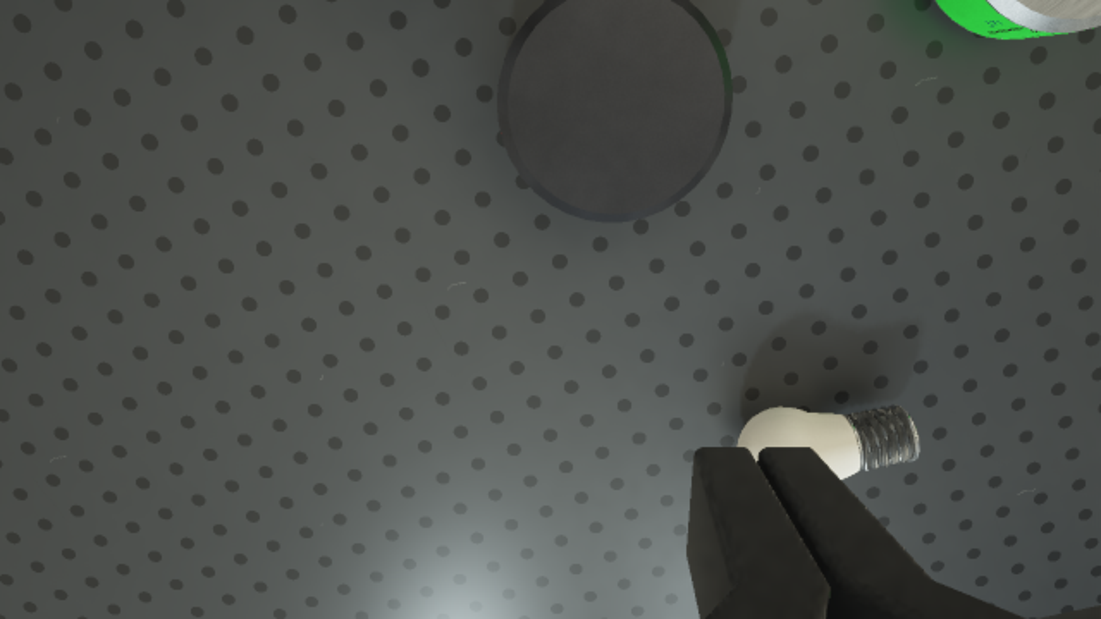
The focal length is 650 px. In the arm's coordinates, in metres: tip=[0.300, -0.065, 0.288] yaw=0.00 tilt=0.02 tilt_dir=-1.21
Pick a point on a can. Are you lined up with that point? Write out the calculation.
Can: pixel (615, 105)
Going straight down, the gripper lands at: (612, 237)
Gap right in the image ≈ -0.005 m
Gap up in the image ≈ 0.055 m
Image right, in the arm's axes = (cos(yaw), sin(yaw)) = (cos(0.00), sin(0.00)) = (1.000, 0.000)
Image up, in the arm's axes = (-sin(yaw), cos(yaw)) = (0.000, 1.000)
Move = gap right · image right + gap up · image up = -0.005 · (1.000, 0.000) + 0.055 · (0.000, 1.000) = (-0.005, 0.055) m
Target = tip + move = (0.300, -0.065) + (-0.005, 0.055) = (0.295, -0.010) m
Length of the move = √((-0.005)² + 0.055²) = 0.055 m
Lined up (within 0.02 m)? 0.055 ≥ 0.02, so no
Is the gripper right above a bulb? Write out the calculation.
Bulb: pixel (838, 435)
Going straight down, the gripper lands at: (612, 237)
Gap right in the image ≈ 0.095 m
Gap up in the image ≈ -0.079 m
Image right, in the arm's axes = (cos(yaw), sin(yaw)) = (cos(0.00), sin(0.00)) = (1.000, 0.000)
Image up, in the arm's axes = (-sin(yaw), cos(yaw)) = (0.000, 1.000)
Move = gap right · image right + gap up · image up = 0.095 · (1.000, 0.000) + (-0.079) · (0.000, 1.000) = (0.095, -0.079) m
Target = tip + move = (0.300, -0.065) + (0.095, -0.079) = (0.395, -0.144) m
Length of the move = √(0.095² + (-0.079)²) = 0.124 m
Lined up (within 0.02 m)? 0.124 ≥ 0.02, so no
